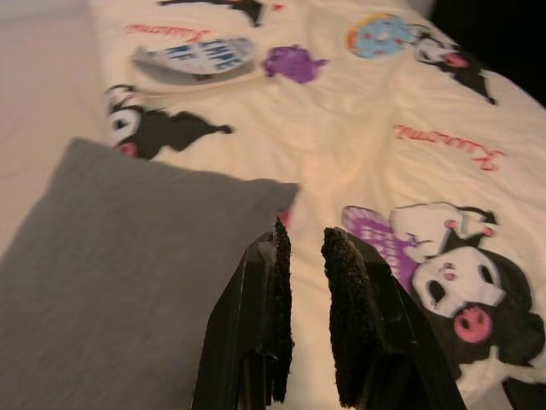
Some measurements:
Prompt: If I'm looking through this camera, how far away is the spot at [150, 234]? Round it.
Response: Roughly 28 cm.

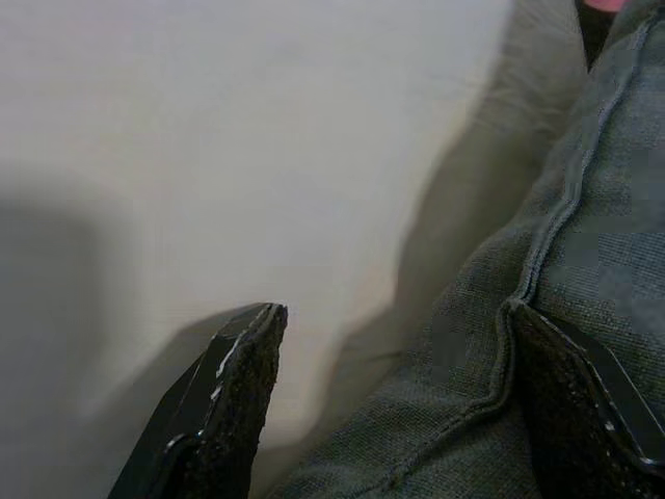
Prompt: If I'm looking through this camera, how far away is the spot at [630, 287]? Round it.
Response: Roughly 10 cm.

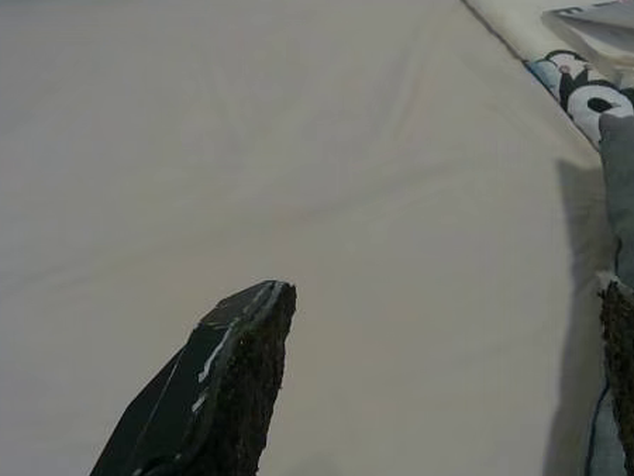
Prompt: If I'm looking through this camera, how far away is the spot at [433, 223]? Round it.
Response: Roughly 47 cm.

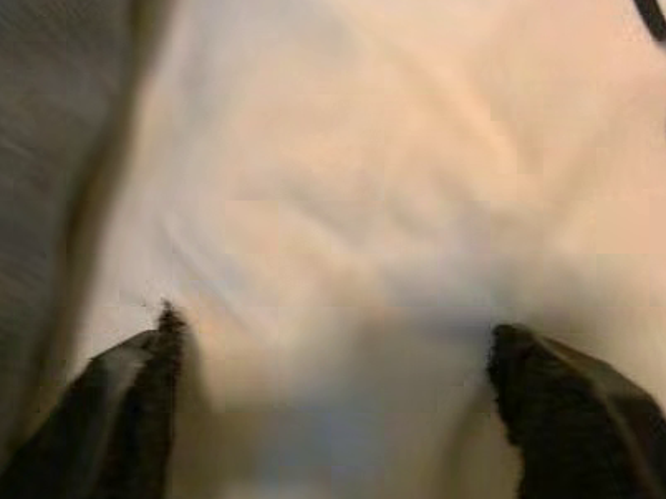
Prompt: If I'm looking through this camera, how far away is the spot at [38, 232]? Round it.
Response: Roughly 10 cm.

